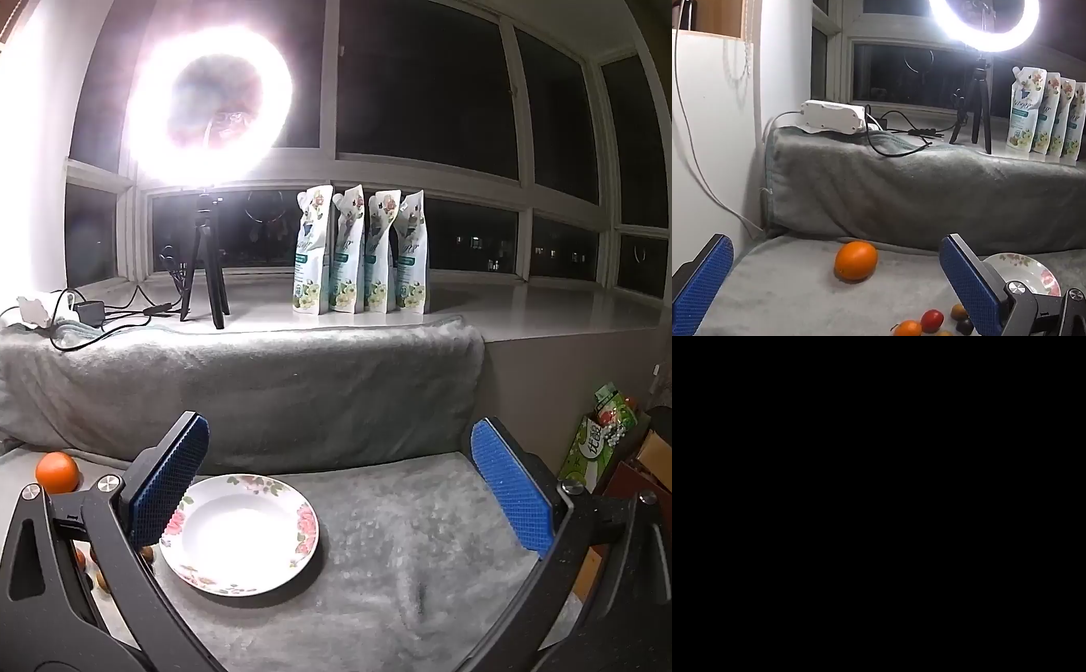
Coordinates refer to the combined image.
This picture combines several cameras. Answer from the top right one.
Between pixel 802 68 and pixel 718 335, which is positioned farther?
pixel 802 68

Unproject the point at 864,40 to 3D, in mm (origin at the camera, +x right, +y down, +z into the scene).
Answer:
(-50, -599, 1054)

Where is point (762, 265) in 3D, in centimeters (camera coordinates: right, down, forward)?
(-20.1, 17.6, 37.8)

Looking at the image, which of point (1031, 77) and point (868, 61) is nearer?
point (1031, 77)

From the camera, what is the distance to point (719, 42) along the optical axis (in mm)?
279

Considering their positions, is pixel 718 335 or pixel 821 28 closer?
pixel 718 335

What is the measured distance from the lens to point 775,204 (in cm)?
42.0

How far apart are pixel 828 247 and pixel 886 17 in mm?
1020

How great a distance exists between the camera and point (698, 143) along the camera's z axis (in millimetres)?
273

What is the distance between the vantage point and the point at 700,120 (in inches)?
10.72

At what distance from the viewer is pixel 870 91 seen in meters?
1.190

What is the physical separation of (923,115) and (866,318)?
1003mm

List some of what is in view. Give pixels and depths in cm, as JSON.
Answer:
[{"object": "large orange", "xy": [856, 259], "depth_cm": 37.4}, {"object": "power strip", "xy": [834, 117], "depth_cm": 45.2}, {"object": "tripod", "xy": [980, 74], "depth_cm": 49.2}]

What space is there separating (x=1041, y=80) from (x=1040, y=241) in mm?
389

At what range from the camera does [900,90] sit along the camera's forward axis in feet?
3.884

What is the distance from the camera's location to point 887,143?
0.435 metres

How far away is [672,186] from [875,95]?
1069 millimetres

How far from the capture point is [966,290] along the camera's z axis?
0.276 ft
